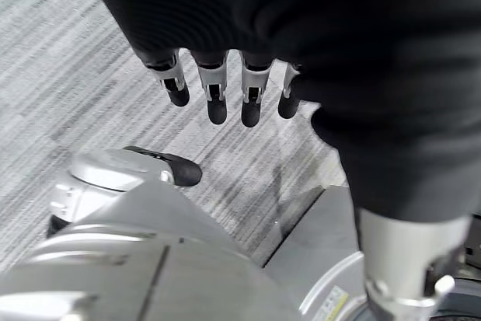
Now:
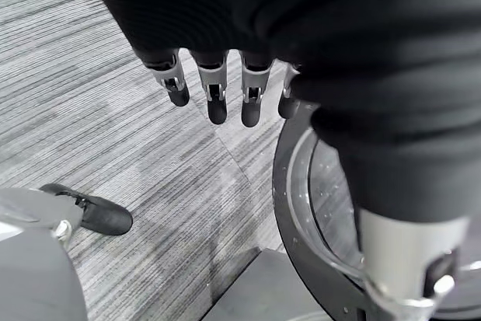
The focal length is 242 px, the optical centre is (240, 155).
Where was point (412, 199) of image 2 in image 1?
on the gripper
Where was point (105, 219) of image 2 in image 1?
[180, 172]
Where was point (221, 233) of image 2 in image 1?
[282, 176]
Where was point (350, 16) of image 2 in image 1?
on the gripper
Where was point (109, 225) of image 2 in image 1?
[184, 177]
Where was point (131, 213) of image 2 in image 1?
[199, 165]
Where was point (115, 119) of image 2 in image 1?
hidden
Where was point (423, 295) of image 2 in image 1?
on the gripper
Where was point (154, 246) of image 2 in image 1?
[223, 193]
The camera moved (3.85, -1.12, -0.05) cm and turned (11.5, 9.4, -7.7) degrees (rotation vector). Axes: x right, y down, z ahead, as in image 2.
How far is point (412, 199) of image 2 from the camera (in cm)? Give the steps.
Same point in image 1: it moves with the camera, so can't triangulate
Depth by eye: about 5.8 cm
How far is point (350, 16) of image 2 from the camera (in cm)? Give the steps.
Same point in image 1: it moves with the camera, so can't triangulate
Depth by eye: about 4.5 cm
